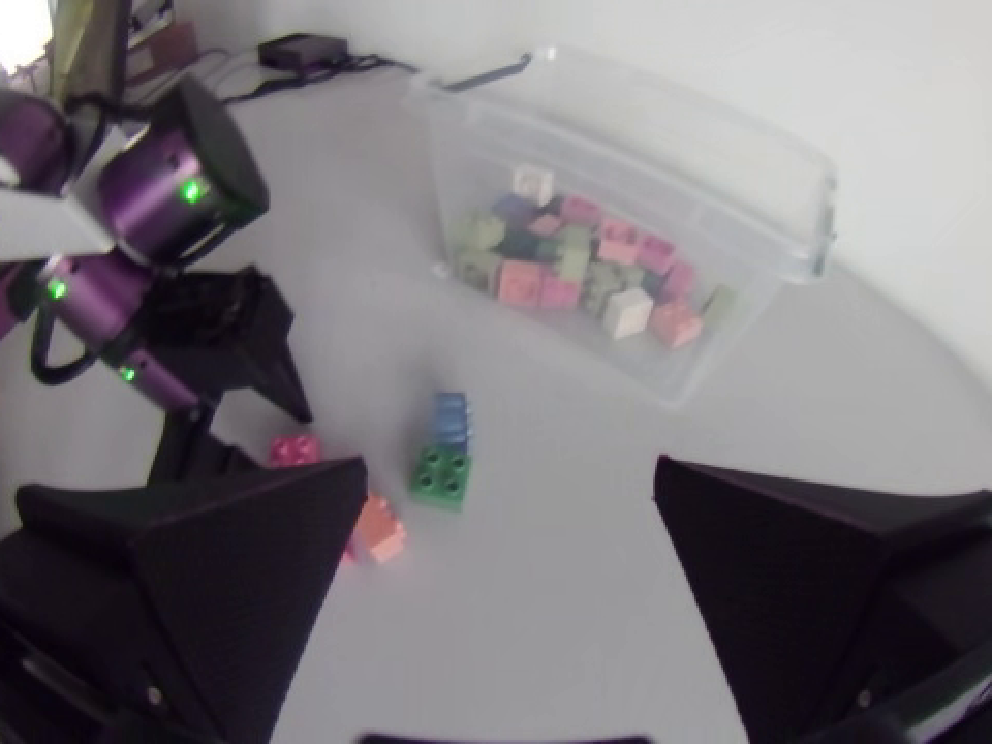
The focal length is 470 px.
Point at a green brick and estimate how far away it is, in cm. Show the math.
Position in the image: (441, 476)
Edge pixels: (416, 470), (466, 483)
Apparent span = sqrt((466 - 416)^2 + (483 - 470)^2) = 52 px
True span: about 3.2 cm
Distance = focal length * true span / apparent span = 470 * 3.2 / 52 = 28.9 cm
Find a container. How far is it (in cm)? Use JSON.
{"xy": [685, 203], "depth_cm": 21.2}
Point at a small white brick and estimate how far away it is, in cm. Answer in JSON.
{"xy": [629, 306], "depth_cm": 30.2}
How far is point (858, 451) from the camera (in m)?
0.328
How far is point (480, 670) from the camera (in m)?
0.217
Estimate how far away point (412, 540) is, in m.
0.265
